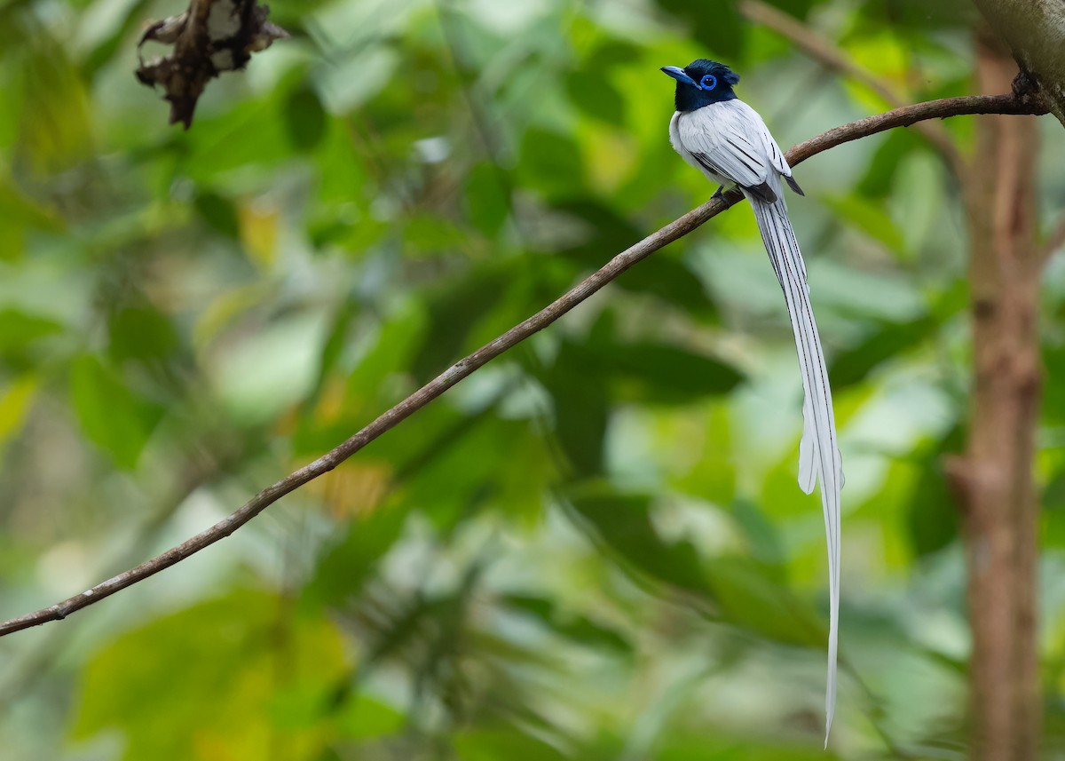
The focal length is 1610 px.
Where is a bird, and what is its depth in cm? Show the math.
Location: (762, 181)
Endpoints: (704, 59), (826, 746)
Apparent size = √((826 − 704)² + (746 − 59)²) = 698 px
True size ≈ 41.0 cm
Depth = focal length × true size / apparent size = 1610 × 41.0 / 698 = 94.6 cm
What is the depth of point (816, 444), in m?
0.846
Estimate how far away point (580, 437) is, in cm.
140.3
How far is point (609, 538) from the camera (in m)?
1.308
